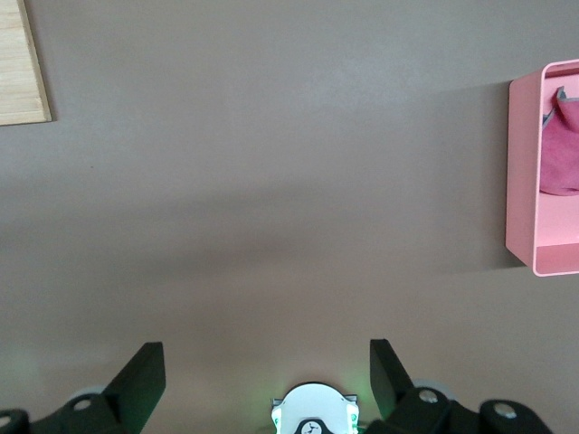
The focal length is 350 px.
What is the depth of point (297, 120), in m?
0.615
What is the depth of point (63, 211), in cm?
67.7
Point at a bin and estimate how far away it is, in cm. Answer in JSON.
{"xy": [522, 163], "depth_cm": 56.2}
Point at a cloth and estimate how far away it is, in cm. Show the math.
Pixel: (561, 153)
Opposite edges: (559, 89), (559, 194)
Apparent size = 194 - 89 = 105 px
True size ≈ 17.5 cm
Distance from the camera = focal length · true size / apparent size = 350 · 17.5 / 105 = 58.3 cm
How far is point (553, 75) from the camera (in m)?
0.563
